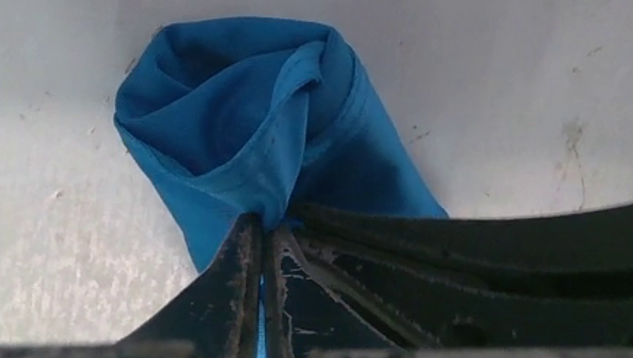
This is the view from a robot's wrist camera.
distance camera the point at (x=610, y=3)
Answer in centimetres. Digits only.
21.6

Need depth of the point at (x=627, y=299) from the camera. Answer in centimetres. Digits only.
10.1

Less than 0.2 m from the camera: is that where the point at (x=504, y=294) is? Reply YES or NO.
YES

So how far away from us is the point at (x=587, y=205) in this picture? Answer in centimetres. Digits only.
24.7

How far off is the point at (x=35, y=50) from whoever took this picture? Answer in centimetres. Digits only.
15.1

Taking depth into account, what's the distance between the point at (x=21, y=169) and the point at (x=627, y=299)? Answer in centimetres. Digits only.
14.2

